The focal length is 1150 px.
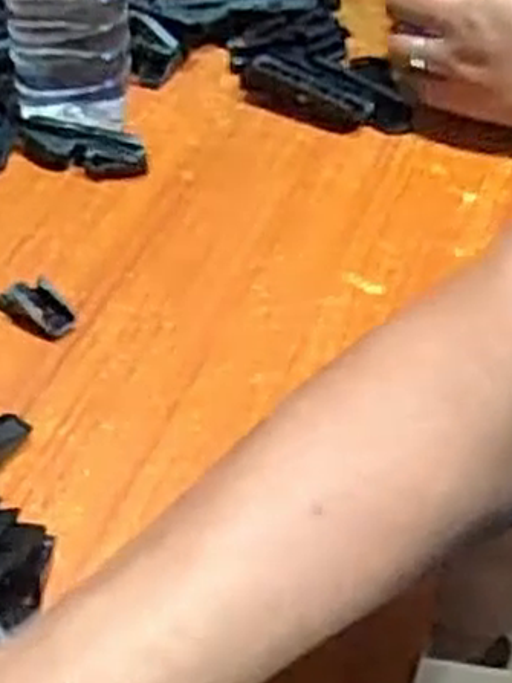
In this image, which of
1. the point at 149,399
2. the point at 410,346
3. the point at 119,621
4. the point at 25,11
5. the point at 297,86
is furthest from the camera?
the point at 297,86

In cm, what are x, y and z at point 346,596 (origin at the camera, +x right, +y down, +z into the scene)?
(2.4, 7.0, 32.6)

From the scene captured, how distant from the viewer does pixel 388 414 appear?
338 millimetres

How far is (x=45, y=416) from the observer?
481 mm

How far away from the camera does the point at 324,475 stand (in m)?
0.333

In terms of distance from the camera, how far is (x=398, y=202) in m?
0.597

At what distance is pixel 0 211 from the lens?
0.581 metres

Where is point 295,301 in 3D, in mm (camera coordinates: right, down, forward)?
(18, -19, 541)

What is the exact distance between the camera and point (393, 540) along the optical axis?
1.078ft

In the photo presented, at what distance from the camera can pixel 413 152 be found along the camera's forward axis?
0.636 m

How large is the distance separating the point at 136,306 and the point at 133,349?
0.095 feet

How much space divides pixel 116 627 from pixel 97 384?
193mm

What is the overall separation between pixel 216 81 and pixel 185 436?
0.285 meters

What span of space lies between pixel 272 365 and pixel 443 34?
216 millimetres

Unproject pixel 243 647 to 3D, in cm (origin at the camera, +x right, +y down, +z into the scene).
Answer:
(-0.4, 8.3, 31.8)

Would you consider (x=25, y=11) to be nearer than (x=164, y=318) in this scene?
No

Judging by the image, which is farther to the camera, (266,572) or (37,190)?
(37,190)

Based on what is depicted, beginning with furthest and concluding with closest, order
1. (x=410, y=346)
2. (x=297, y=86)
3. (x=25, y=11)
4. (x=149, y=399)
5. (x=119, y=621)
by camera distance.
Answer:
(x=297, y=86)
(x=25, y=11)
(x=149, y=399)
(x=410, y=346)
(x=119, y=621)

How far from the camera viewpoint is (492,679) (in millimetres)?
589

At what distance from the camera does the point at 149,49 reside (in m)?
0.674

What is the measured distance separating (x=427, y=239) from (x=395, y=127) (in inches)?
3.97

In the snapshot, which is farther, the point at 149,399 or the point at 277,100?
the point at 277,100

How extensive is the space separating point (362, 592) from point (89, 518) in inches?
5.94
